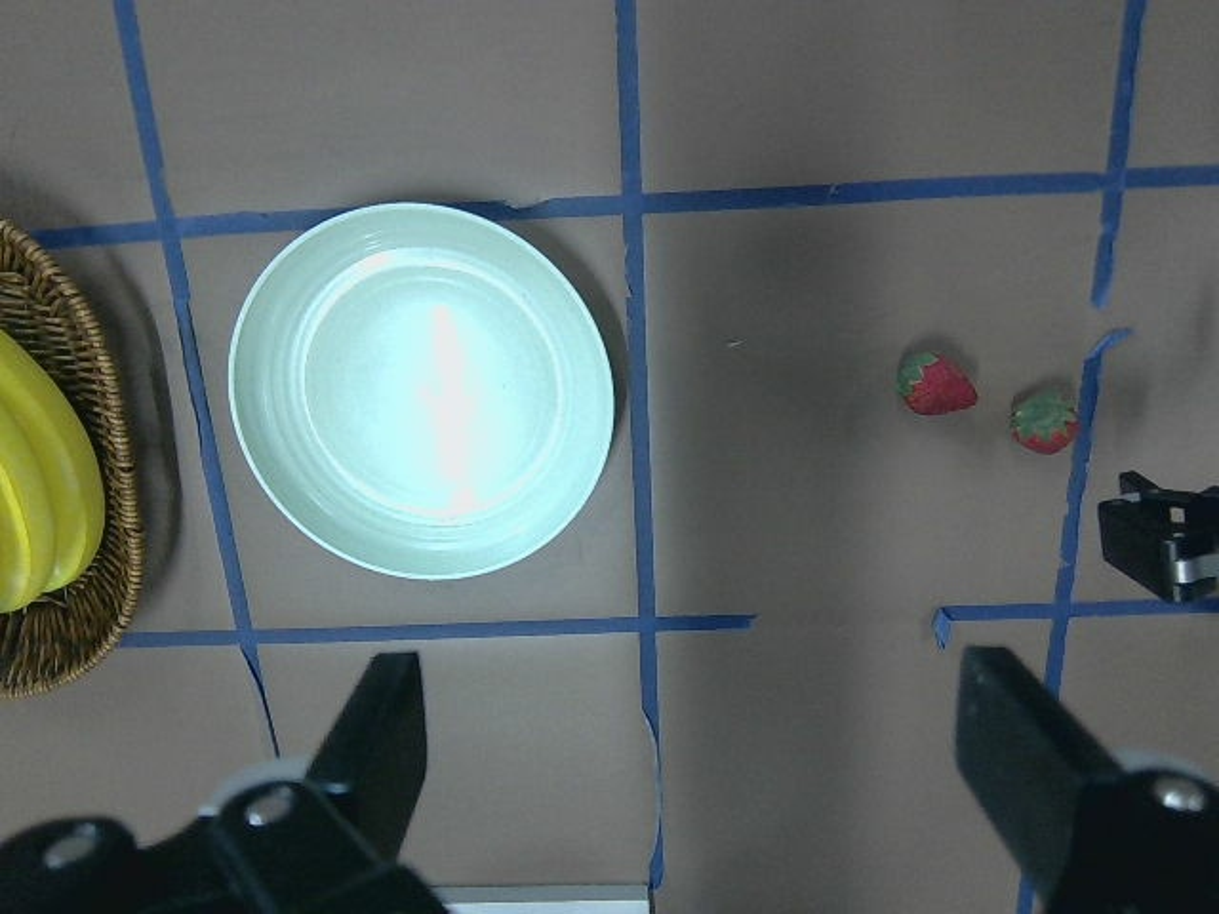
gripper aperture needed for the red strawberry at x=934, y=385, in cm?
3.5
